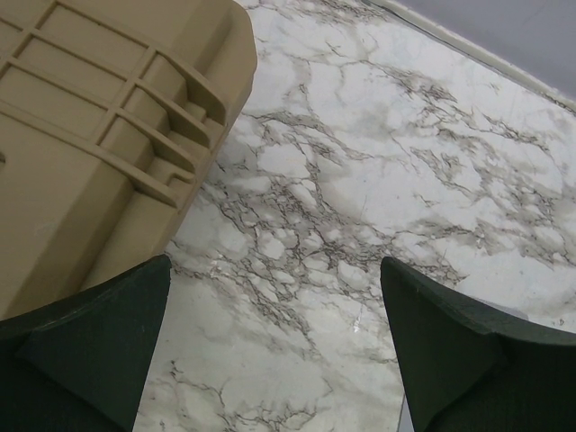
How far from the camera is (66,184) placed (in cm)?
14.2

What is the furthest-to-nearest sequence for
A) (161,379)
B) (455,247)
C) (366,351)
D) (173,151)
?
(455,247), (366,351), (161,379), (173,151)

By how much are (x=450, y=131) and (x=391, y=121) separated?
3.15 inches

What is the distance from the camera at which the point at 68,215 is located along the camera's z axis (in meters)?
0.14

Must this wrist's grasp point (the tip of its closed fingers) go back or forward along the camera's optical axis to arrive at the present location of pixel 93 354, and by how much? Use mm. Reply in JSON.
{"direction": "back", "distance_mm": 58}

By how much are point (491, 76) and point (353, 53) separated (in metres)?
0.20

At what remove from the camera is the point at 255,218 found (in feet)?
1.23

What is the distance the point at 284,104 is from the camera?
1.343ft

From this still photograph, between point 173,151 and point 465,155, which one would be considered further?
point 465,155

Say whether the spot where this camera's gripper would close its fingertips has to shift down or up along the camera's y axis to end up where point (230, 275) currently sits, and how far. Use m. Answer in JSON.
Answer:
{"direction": "down", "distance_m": 0.038}

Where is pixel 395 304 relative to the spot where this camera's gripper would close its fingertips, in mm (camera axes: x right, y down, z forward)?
(45, 12, -19)

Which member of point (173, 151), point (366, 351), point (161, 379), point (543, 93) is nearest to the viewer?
point (173, 151)

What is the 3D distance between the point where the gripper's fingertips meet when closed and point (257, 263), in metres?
0.22

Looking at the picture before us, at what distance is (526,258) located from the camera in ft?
1.40

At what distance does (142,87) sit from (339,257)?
277mm

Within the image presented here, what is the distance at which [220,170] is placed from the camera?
1.243 ft

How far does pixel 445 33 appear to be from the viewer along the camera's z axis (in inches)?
18.85

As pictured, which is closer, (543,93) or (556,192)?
(556,192)

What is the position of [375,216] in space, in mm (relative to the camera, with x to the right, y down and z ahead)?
(96, -4, 402)

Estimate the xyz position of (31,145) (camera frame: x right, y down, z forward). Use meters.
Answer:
(-0.105, -0.030, 0.141)

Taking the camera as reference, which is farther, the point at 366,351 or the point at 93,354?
the point at 366,351

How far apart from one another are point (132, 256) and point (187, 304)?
189mm

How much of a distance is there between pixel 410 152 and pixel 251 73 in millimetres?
281

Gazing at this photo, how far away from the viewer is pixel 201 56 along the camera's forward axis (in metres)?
0.17

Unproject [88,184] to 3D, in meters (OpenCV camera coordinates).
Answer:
(-0.083, -0.015, 0.144)

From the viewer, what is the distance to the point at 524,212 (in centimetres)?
44.1

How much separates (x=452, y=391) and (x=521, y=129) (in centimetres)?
49.6
